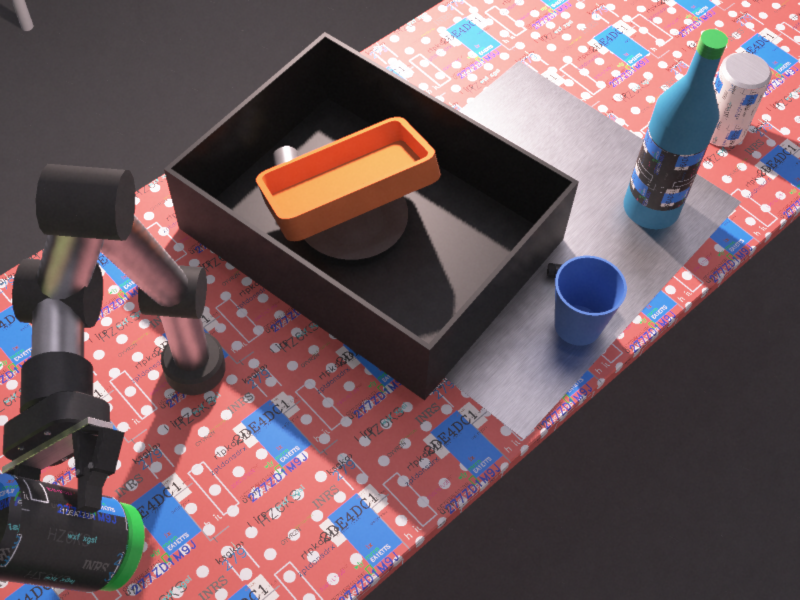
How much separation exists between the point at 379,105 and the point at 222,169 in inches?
9.05

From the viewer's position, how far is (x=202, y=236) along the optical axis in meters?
1.343

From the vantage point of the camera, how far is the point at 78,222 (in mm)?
793

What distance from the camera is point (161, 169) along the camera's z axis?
7.468 feet

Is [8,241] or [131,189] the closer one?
[131,189]

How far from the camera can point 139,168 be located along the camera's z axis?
7.467 feet

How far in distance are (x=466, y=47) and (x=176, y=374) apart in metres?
0.674

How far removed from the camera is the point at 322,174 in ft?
4.443

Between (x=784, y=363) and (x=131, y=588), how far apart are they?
1405 mm

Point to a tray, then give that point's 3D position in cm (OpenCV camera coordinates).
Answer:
(346, 174), at (-6.8, -15.8, 134.0)

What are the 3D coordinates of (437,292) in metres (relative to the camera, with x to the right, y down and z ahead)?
(0.047, -0.009, 1.330)

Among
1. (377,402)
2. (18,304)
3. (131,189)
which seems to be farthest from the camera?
(377,402)

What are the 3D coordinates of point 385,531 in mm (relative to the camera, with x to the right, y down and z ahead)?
(-16, 254, 1165)

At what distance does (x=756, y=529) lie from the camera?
1.878 metres

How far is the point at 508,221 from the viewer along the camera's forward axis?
1.392 meters

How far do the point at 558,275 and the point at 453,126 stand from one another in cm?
25.3

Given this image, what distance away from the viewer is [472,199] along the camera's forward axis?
4.626 feet

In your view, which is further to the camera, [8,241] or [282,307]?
[8,241]

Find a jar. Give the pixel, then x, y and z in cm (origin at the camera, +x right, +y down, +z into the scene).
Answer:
[65,538], at (-24.0, 17.1, 76.2)
